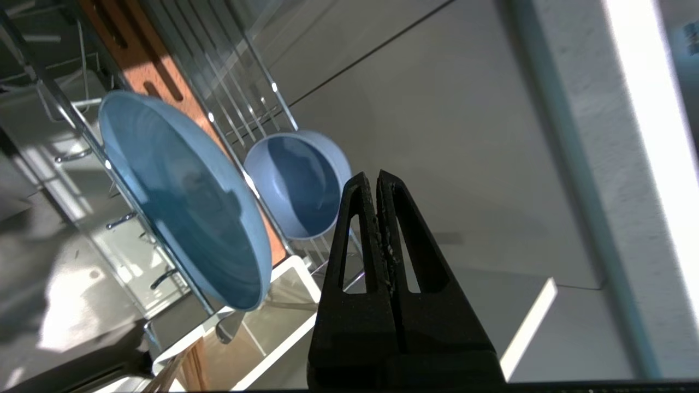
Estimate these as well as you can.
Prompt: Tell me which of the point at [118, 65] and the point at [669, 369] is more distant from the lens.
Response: The point at [118, 65] is further away.

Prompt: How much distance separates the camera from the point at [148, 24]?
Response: Approximately 354 mm.

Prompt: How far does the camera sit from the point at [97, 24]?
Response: 326 mm from the camera.

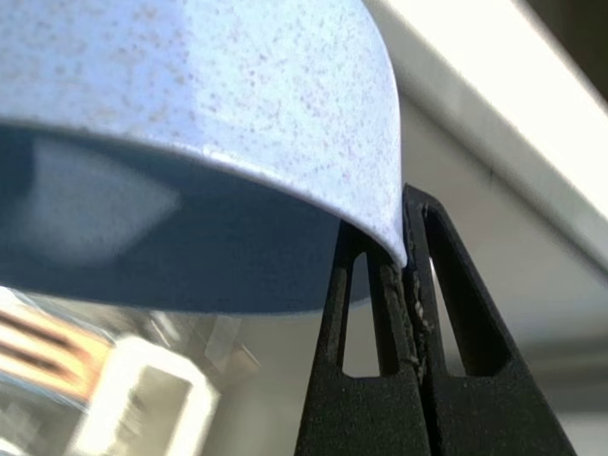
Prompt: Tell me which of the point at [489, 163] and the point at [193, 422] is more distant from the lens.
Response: The point at [193, 422] is further away.

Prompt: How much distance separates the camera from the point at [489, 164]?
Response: Approximately 377 mm.

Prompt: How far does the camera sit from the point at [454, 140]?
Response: 369 mm from the camera.

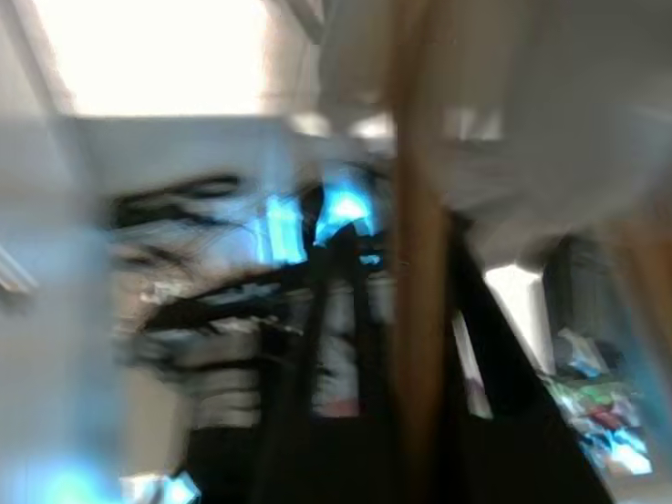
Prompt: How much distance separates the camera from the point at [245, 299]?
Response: Approximately 383 mm.

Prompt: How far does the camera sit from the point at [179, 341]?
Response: 401 mm from the camera.

